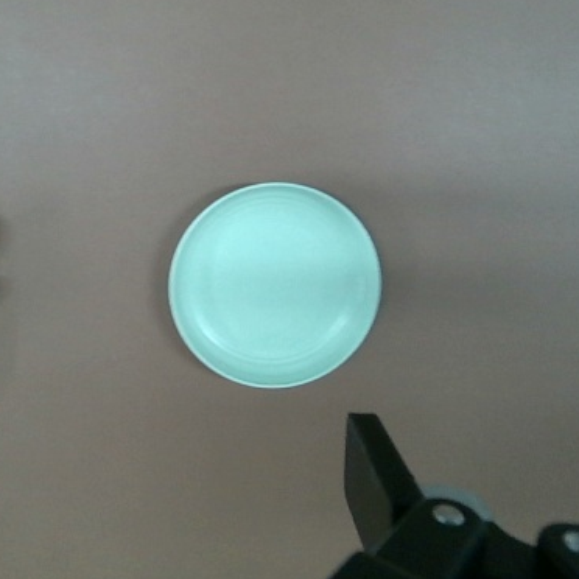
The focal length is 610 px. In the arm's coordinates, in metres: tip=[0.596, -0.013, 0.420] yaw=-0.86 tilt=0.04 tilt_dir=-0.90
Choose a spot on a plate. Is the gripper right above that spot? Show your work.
Plate: pixel (276, 287)
Spot straight below the gripper: (178, 248)
Gap right in the picture ≈ 0.093 m
Gap up in the picture ≈ -0.042 m
Picture right, in the arm's axes = (cos(yaw), sin(yaw)) = (cos(-0.86), sin(-0.86)) = (0.652, -0.758)
Picture up, in the arm's axes = (-sin(yaw), cos(yaw)) = (0.758, 0.652)
Move = gap right × picture right + gap up × picture up = 0.093 × (0.652, -0.758) + (-0.042) × (0.758, 0.652) = (0.029, -0.098) m
Target = tip + move = (0.596, -0.013) + (0.029, -0.098) = (0.625, -0.111) m
Distance to move = √(0.029² + (-0.098)²) = 0.102 m
Lined up (within 0.02 m)? 0.102 ≥ 0.02, so no
